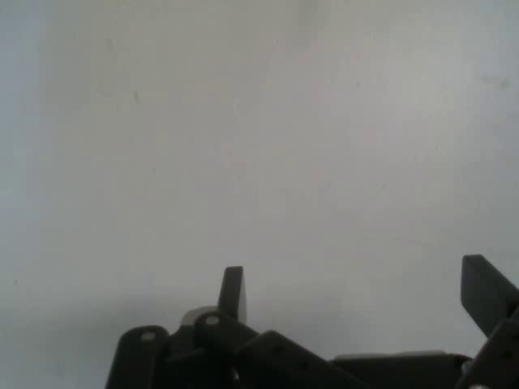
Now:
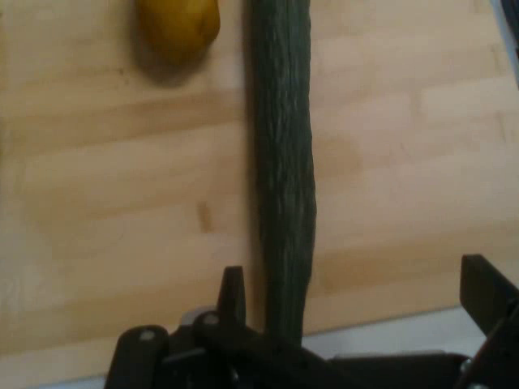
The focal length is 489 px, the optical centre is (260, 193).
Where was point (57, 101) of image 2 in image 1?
out of view
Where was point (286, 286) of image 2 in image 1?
out of view
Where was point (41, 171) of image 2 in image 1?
out of view
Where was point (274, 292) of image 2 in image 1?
out of view
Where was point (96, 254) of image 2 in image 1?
out of view
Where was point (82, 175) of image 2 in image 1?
out of view
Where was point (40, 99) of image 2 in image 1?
out of view
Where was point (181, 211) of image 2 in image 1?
out of view
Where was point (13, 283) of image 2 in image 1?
out of view
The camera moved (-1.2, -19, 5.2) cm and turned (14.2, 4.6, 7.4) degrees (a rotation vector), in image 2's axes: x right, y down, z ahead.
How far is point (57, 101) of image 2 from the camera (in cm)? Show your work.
Match in image 1: out of view, so can't triangulate
Depth ≈ 32.2 cm
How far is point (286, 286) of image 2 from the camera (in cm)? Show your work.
Match in image 1: out of view, so can't triangulate
Depth ≈ 27.7 cm
